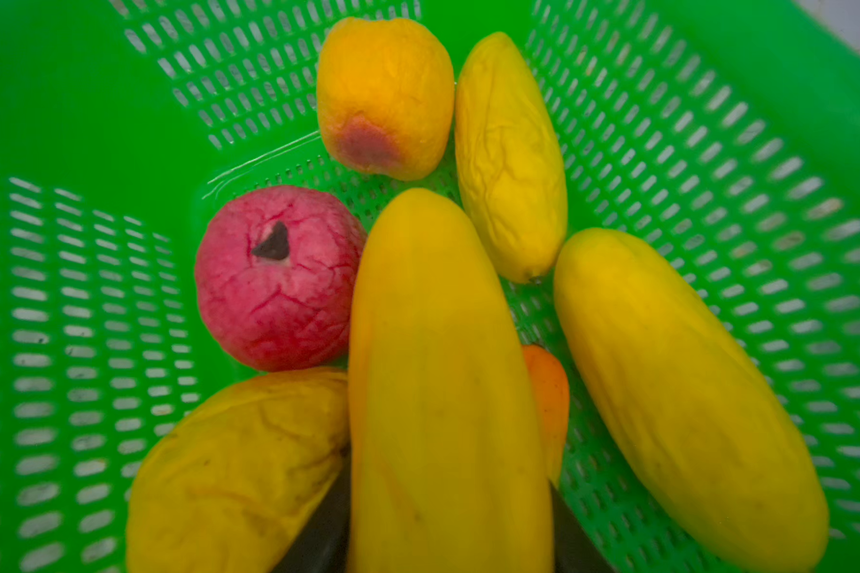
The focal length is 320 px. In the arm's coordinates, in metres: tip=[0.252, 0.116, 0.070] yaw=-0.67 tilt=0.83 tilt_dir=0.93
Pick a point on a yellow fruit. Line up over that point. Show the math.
Yellow fruit: pixel (440, 361)
Spot straight below the gripper: (434, 464)
Gap right in the image ≈ 0.003 m
Gap up in the image ≈ 0.023 m
Image right, in the arm's axes = (cos(yaw), sin(yaw)) = (cos(-0.67), sin(-0.67)) = (0.784, -0.621)
Image up, in the arm's axes = (-sin(yaw), cos(yaw)) = (0.621, 0.784)
Move = gap right × image right + gap up × image up = 0.003 × (0.784, -0.621) + 0.023 × (0.621, 0.784) = (0.017, 0.016) m
Target = tip + move = (0.252, 0.116) + (0.017, 0.016) = (0.269, 0.132) m
Distance to move = √(0.017² + 0.016²) = 0.023 m
Lined up before moving (within 0.02 m)? 0.023 ≥ 0.02, so no
